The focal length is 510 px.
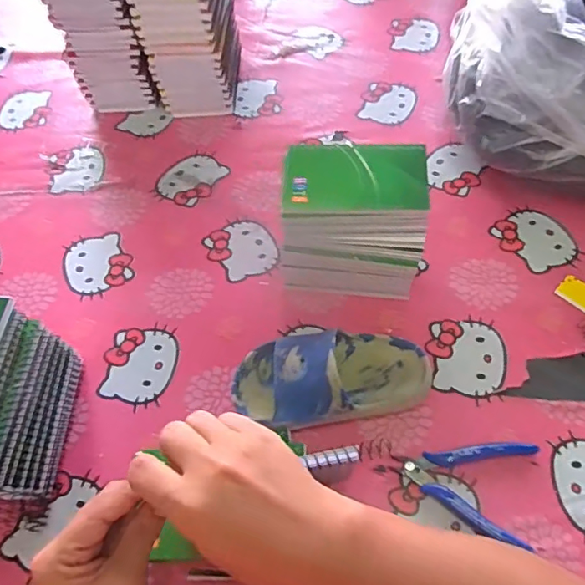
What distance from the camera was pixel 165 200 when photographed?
0.630 metres

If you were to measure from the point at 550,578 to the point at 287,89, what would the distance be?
0.641 metres

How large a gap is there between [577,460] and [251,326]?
0.322 metres

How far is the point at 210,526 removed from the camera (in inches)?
9.80

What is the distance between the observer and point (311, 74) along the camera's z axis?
726 millimetres

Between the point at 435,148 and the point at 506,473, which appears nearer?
the point at 506,473

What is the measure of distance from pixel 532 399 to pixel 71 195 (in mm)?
569

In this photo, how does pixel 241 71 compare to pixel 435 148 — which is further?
pixel 241 71

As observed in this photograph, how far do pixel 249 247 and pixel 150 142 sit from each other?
0.771ft

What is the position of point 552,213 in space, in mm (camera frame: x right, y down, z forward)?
(293, -88, 568)

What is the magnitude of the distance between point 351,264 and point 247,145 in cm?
25.5

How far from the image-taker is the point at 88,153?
68.4 centimetres

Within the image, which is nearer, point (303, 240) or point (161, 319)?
point (303, 240)

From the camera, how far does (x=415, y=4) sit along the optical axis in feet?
2.638

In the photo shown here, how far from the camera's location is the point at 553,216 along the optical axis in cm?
56.7

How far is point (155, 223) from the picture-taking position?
0.608 meters

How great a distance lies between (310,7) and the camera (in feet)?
2.702

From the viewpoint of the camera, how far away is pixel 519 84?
50.7 cm

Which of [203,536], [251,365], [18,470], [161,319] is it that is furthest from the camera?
[161,319]

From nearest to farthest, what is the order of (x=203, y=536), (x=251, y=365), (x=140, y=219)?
(x=203, y=536) < (x=251, y=365) < (x=140, y=219)

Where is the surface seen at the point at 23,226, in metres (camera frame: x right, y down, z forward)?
(-0.318, -0.078, 0.623)

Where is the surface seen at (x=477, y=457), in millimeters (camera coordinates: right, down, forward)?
(158, 141, 425)

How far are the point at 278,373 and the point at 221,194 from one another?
0.269m
